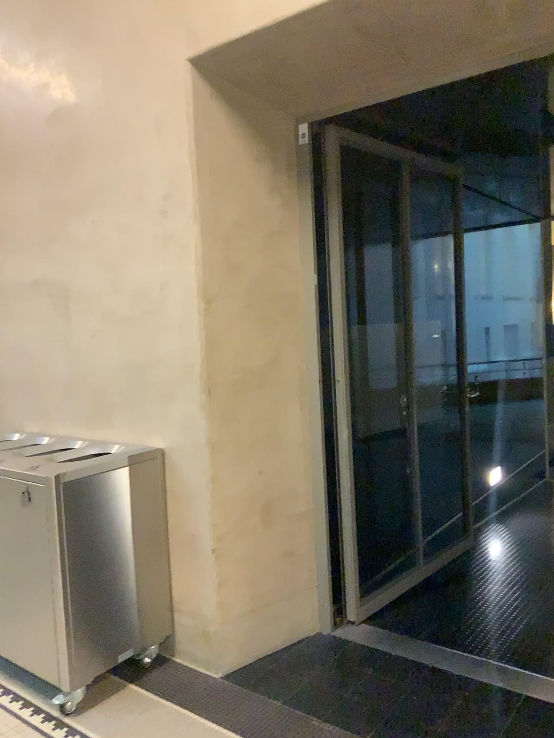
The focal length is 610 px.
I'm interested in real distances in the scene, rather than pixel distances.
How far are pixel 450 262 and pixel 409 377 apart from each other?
3.05 ft

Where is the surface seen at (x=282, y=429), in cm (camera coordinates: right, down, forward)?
(3, 33, 296)

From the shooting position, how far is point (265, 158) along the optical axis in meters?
2.87

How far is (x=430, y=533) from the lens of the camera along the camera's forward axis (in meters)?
3.86

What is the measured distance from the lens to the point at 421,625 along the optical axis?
310 centimetres

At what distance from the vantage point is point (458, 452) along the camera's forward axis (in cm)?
412

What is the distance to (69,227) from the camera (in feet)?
10.3

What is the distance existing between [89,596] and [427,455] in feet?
7.20

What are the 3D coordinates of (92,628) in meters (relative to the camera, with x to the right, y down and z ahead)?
(-0.76, 1.11, 2.54)

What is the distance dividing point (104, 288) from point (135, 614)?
1.55 metres

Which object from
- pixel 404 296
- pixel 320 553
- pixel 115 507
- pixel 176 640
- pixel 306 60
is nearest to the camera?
pixel 306 60

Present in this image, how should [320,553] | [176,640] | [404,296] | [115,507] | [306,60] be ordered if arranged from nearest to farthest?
[306,60]
[115,507]
[176,640]
[320,553]
[404,296]

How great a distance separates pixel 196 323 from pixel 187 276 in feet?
0.67

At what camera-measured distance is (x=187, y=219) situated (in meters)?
2.62

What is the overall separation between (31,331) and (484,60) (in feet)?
8.59

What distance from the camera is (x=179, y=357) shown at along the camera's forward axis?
2.71 m

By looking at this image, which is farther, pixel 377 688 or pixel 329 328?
pixel 329 328

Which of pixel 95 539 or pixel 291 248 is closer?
pixel 95 539

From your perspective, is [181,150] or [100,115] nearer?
[181,150]

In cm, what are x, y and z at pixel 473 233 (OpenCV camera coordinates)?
(129, -83, 400)

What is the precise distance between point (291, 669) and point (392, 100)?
8.99 feet

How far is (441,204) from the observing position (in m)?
3.94

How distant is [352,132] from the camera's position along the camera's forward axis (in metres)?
3.13
